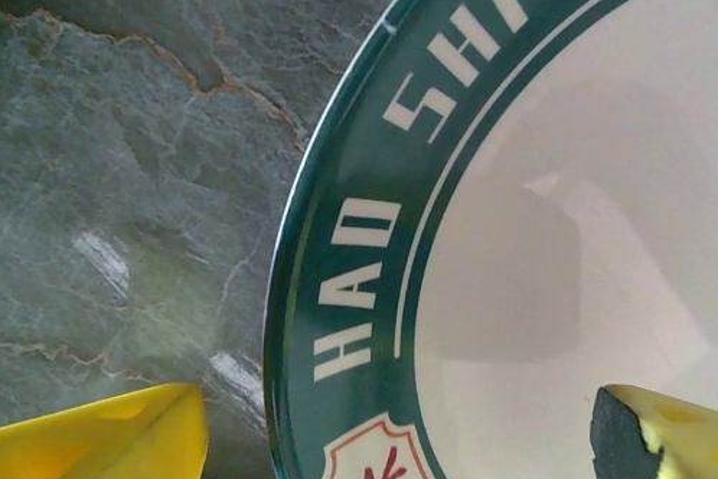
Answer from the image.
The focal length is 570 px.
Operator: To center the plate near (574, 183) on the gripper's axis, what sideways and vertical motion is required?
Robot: 32 mm right, 33 mm up
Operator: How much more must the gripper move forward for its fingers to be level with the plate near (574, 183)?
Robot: 22 mm
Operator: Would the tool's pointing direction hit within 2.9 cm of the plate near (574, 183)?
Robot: no
